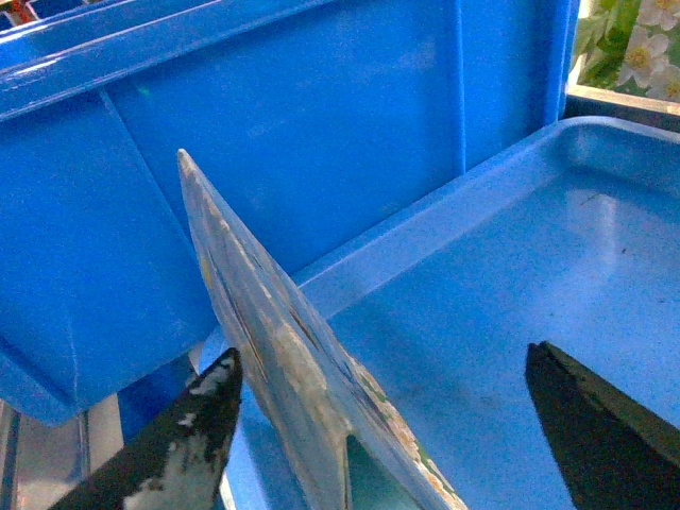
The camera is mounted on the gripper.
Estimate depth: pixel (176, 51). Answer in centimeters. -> Roughly 17.9 cm from the viewpoint.
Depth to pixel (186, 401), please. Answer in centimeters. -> Roughly 7.9 cm from the viewpoint.
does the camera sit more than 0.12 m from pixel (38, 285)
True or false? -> True.
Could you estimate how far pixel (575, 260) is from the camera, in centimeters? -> Around 26.6 cm.
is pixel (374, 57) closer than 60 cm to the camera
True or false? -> True.
